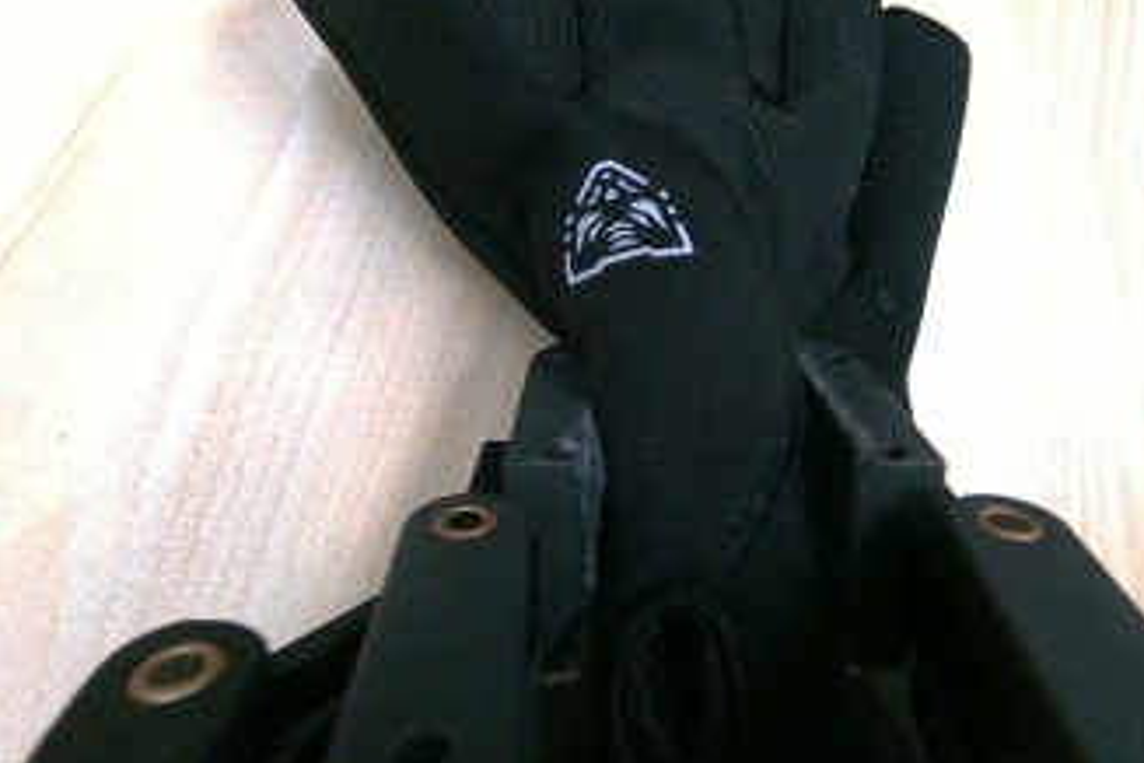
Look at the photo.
With y measured downward from the top of the image, whose center has the lower y number, the white triangular logo or the cuff? The white triangular logo
If you spun the picture half a turn, which of the cuff or the white triangular logo would sit higher in the frame? The cuff
